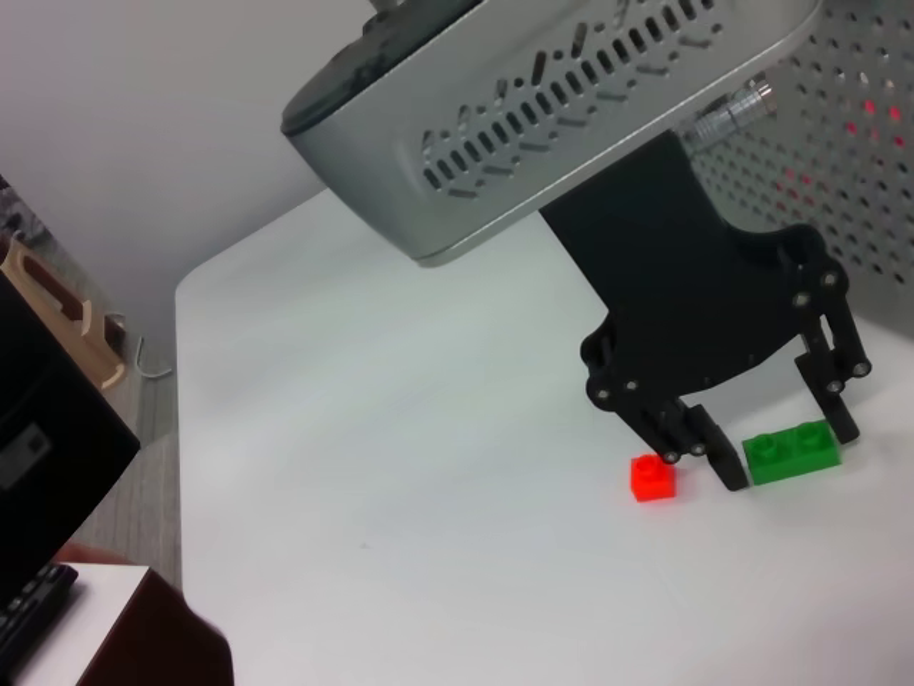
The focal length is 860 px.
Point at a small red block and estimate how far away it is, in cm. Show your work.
Location: (653, 478)
Endpoints: (630, 478), (674, 478)
Apparent size = 674 - 630 = 44 px
Real size: about 1.7 cm
Depth = focal length * real size / apparent size = 860 * 1.7 / 44 = 33.2 cm
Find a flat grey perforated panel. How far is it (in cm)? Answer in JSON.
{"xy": [857, 137], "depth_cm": 28.8}
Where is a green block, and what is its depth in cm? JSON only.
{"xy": [791, 450], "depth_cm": 32.0}
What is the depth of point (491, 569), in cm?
35.2
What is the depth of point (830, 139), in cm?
30.3
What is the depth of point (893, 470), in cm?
30.4
